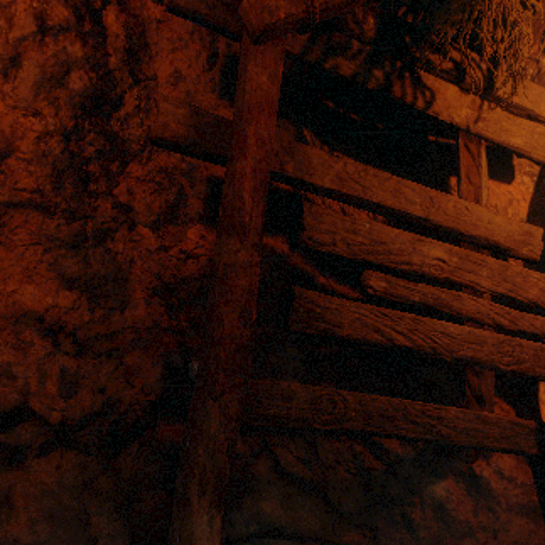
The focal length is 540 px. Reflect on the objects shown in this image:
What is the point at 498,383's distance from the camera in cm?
369

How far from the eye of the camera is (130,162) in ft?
10.7

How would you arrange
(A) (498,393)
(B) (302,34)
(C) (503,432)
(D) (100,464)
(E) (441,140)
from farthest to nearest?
(E) (441,140) → (A) (498,393) → (C) (503,432) → (B) (302,34) → (D) (100,464)

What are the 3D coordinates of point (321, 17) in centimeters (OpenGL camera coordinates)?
(26, 127, -310)

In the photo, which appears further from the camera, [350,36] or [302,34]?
[350,36]

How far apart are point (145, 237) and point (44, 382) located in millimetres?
970

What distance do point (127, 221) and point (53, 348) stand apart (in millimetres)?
815

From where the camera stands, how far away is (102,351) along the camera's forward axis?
2.97m

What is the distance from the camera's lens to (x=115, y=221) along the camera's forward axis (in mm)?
3170

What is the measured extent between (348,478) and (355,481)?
54 millimetres

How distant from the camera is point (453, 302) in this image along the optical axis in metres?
3.43

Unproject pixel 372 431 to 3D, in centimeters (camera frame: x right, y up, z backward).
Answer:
(59, -94, -303)

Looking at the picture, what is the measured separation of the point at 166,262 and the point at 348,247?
41.5 inches

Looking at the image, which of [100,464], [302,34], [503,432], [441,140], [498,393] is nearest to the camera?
[100,464]

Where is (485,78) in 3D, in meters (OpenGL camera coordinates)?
(1.41, 1.23, -3.82)

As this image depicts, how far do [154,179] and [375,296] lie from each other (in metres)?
1.44

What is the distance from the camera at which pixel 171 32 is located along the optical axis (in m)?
3.54

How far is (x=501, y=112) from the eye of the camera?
383 centimetres

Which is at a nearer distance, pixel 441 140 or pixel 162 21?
pixel 162 21

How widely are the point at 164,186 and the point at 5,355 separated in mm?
1266

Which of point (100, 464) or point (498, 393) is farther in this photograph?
point (498, 393)

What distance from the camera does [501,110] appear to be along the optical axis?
12.2ft

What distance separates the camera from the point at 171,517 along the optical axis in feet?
8.27
